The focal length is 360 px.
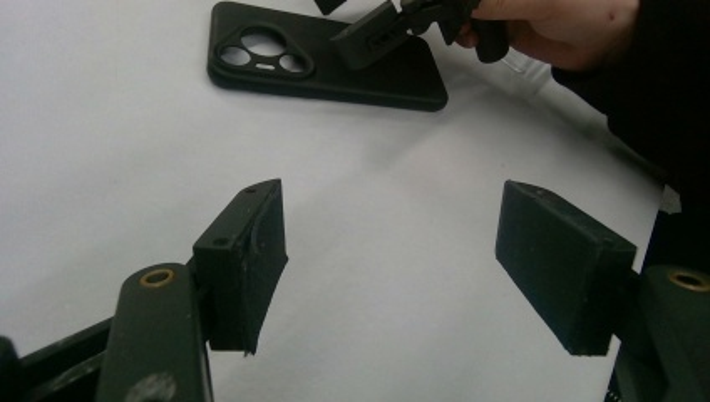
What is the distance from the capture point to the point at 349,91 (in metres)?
0.238

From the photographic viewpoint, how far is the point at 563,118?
1.026ft

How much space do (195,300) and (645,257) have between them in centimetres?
31.3

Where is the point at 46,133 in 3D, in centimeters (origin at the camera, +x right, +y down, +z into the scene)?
(-15.0, -3.3, 17.5)

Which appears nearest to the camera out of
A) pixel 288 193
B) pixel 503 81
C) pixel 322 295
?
pixel 322 295

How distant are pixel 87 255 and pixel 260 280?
0.114 m

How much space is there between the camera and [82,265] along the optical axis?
0.150 meters

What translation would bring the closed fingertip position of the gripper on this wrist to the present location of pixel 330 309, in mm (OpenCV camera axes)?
(-21, 49, 60)

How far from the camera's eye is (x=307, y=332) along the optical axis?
0.163 metres

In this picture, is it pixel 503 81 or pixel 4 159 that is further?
pixel 503 81

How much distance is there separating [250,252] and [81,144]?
0.154m

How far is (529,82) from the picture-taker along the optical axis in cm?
32.6

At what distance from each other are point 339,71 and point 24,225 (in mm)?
186

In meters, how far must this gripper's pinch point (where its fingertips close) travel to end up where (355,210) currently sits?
0.093

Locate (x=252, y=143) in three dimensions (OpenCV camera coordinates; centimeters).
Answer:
(-5.9, -3.3, 20.6)

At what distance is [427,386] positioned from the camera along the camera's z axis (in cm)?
16.6

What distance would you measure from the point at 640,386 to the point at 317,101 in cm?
21.3

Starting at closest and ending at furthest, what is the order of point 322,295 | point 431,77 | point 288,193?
1. point 322,295
2. point 288,193
3. point 431,77

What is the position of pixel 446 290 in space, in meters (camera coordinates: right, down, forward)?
(0.049, 0.048, 0.194)

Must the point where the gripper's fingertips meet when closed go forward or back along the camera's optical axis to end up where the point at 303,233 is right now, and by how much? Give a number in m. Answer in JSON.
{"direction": "forward", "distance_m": 0.075}

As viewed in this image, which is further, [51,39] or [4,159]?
[51,39]

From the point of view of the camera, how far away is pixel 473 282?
0.662 feet

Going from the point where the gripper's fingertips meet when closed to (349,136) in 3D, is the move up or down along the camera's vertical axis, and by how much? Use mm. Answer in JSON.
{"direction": "up", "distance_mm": 43}

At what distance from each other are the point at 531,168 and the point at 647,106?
94 mm

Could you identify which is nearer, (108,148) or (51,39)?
(108,148)

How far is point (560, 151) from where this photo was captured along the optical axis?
287 mm

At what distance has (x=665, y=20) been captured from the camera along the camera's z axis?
0.233 meters
